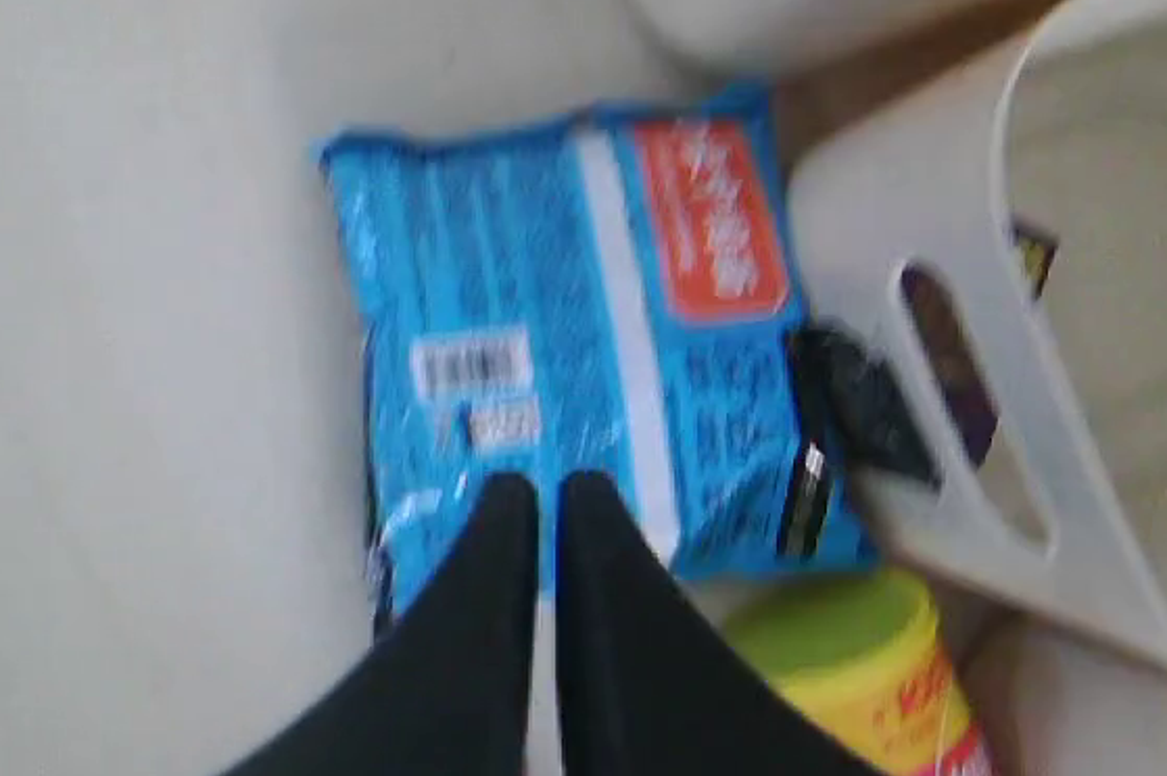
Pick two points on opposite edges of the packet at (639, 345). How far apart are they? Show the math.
Real size: about 12.5 cm
Edges: (367, 380), (799, 325)
Size in the image = sqrt((799 - 367)^2 + (380 - 325)^2) = 435 px
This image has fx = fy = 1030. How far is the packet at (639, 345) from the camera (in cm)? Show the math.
Depth = focal length * real size / size in the image = 1030 * 12.5 / 435 = 29.6 cm
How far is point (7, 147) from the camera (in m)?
0.299
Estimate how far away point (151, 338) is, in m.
0.302
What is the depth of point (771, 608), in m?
0.330
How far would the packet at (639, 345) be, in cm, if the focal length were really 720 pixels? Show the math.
Depth = focal length * real size / size in the image = 720 * 12.5 / 435 = 20.7 cm
